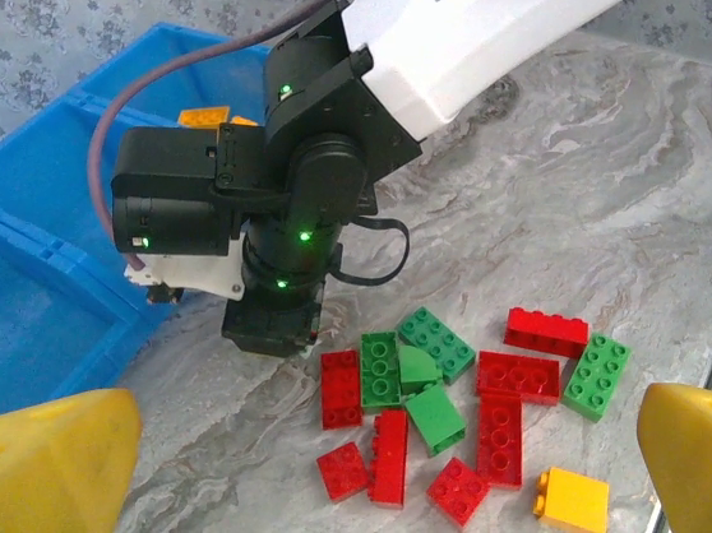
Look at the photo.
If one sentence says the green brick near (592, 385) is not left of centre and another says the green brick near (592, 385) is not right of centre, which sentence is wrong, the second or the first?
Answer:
The second.
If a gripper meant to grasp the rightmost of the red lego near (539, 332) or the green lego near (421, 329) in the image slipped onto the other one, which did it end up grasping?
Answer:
The green lego.
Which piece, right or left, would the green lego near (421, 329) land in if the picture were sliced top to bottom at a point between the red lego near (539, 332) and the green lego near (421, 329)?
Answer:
Left.
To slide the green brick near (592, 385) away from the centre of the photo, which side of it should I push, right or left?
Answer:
Left.
